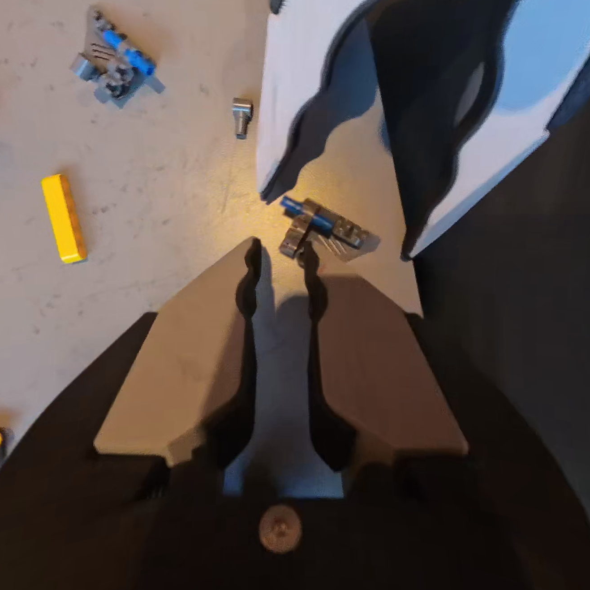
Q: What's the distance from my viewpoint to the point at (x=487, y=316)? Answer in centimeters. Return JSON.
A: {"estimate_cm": 24.9}
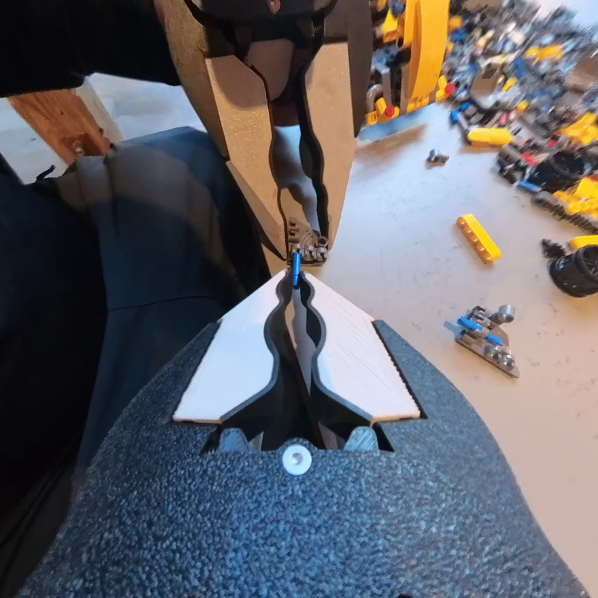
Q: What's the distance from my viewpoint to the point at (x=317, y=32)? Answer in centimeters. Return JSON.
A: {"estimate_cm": 12.3}
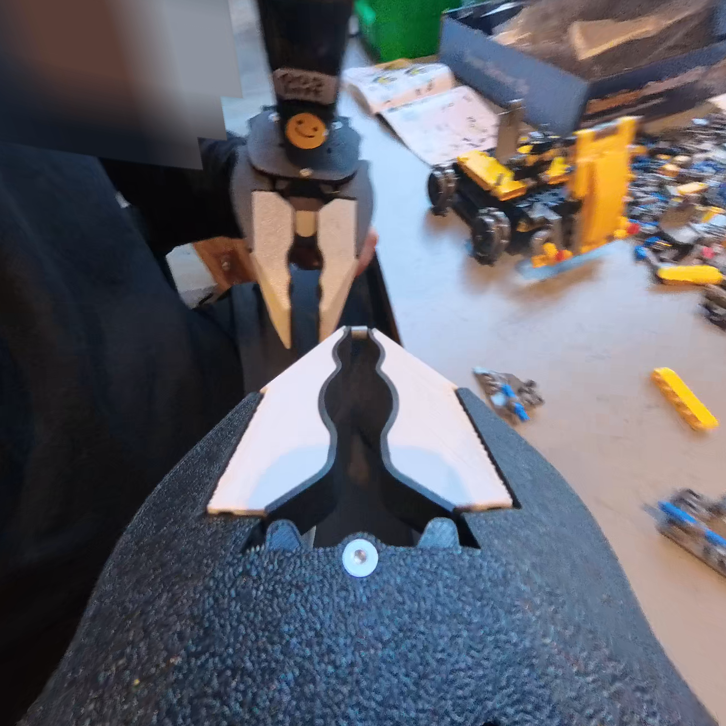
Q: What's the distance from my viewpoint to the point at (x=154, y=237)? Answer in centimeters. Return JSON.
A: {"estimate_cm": 36.1}
